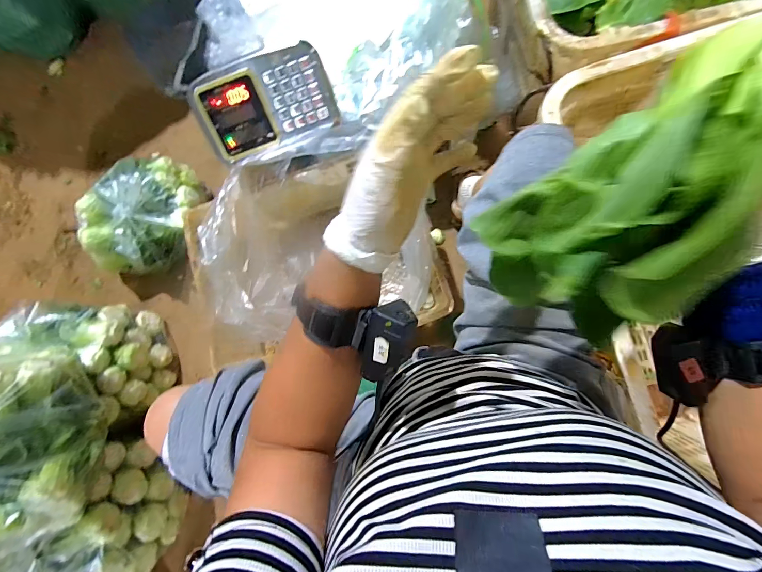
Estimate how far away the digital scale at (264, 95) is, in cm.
64.4
